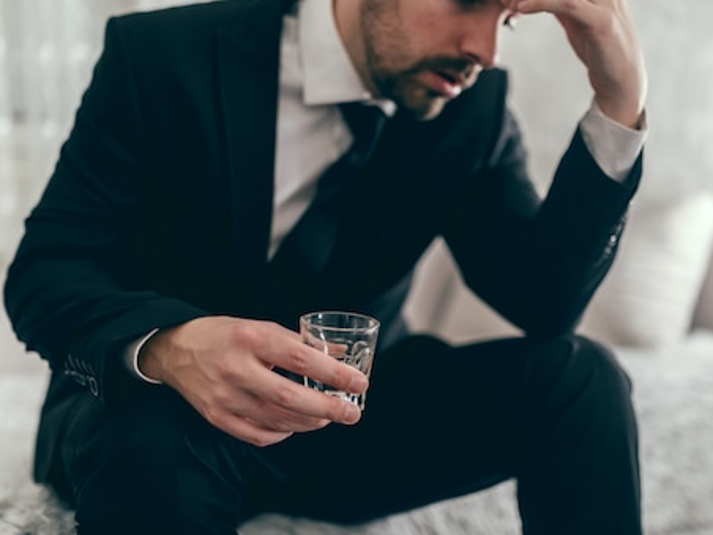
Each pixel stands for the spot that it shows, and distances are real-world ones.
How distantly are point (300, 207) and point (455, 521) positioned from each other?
46 centimetres

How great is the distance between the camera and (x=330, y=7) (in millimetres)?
1233

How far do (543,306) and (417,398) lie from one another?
217mm

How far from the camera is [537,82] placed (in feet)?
8.40

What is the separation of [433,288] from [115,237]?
1310 mm

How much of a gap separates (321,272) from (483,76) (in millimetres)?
376

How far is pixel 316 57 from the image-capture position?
3.87ft

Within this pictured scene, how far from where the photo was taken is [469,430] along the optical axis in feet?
3.26

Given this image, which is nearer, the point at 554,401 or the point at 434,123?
the point at 554,401

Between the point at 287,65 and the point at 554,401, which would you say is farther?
the point at 287,65

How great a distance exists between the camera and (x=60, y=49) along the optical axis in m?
2.07

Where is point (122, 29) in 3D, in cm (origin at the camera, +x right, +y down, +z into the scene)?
(-28, -28, 111)

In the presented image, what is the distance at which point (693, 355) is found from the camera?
1780 mm

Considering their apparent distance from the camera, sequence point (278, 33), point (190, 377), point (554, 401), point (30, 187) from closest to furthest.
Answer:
1. point (190, 377)
2. point (554, 401)
3. point (278, 33)
4. point (30, 187)

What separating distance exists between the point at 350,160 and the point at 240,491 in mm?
464

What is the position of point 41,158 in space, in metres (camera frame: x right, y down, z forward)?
(-0.68, -0.24, 2.05)

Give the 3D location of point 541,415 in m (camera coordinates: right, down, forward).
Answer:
(0.19, 0.15, 0.96)

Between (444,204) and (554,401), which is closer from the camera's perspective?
(554,401)

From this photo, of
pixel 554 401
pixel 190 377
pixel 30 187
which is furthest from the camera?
pixel 30 187

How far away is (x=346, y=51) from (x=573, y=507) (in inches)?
24.7

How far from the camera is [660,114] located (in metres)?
2.27

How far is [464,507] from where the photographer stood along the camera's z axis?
1.24 meters

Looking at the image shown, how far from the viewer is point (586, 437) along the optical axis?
3.07 feet
